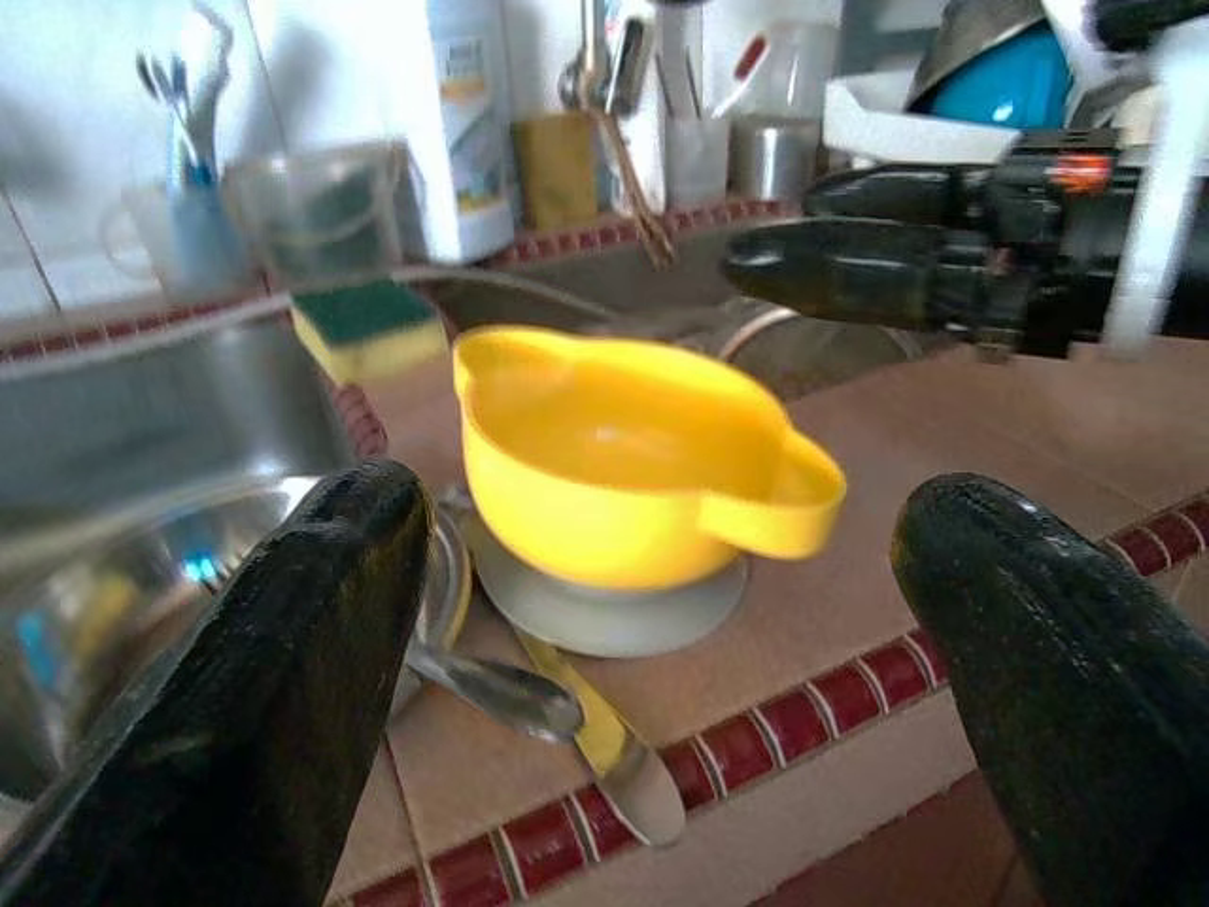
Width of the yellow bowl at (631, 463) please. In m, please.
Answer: I'd put it at 0.112 m.
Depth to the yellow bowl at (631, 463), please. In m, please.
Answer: About 0.279 m.
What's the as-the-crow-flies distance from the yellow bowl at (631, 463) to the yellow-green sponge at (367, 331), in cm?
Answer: Approximately 22.2 cm.
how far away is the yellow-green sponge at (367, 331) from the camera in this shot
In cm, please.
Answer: Roughly 43.1 cm from the viewpoint.
